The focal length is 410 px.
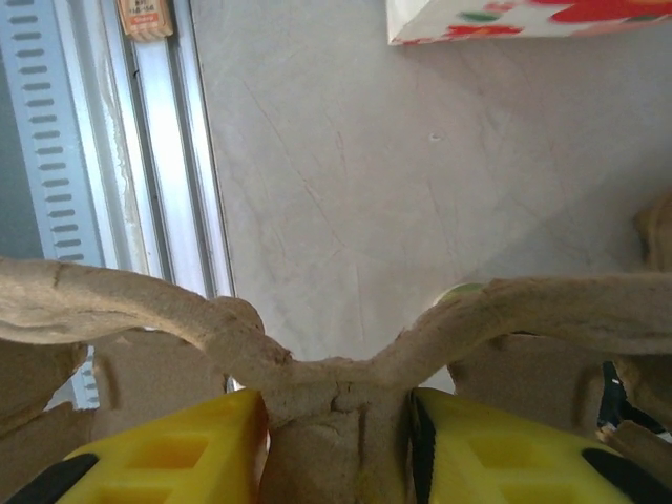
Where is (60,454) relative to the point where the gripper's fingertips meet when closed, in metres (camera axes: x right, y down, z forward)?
(-0.071, 0.017, 0.013)

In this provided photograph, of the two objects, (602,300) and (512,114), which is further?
(512,114)

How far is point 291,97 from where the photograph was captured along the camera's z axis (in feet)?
0.974

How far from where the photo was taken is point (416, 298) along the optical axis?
32.2 centimetres

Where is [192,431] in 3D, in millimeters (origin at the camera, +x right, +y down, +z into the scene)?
(-24, 30, 70)

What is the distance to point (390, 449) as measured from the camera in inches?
2.96

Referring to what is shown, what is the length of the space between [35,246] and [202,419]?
0.301 metres

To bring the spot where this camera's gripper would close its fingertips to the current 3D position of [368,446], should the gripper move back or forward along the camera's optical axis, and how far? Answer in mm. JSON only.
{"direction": "back", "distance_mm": 18}

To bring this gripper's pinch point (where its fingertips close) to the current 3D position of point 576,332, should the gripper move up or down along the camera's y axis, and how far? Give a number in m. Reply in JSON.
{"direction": "up", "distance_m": 0.020}

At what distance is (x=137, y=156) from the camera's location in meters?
0.295

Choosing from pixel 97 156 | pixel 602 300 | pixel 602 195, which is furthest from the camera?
pixel 602 195

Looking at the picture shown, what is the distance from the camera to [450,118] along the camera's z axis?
12.08 inches

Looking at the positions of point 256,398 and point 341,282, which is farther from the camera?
point 341,282

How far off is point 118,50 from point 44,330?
0.896 ft

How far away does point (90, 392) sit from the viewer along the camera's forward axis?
1.029 ft

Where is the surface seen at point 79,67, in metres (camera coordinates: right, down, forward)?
(-0.175, -0.129, 0.283)

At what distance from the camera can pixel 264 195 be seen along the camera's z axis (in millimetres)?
304

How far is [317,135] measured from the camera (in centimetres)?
30.2

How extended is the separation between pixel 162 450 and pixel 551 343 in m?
0.079

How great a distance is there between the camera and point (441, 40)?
29.4cm

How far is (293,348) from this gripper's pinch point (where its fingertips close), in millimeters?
232

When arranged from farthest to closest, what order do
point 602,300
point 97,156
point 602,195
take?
1. point 602,195
2. point 97,156
3. point 602,300

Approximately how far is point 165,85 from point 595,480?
31.7 centimetres

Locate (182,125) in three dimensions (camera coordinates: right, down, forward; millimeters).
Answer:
(-107, -92, 294)

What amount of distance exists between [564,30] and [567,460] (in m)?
0.316

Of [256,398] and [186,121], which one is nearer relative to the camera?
[256,398]

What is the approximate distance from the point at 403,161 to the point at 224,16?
16.3 cm
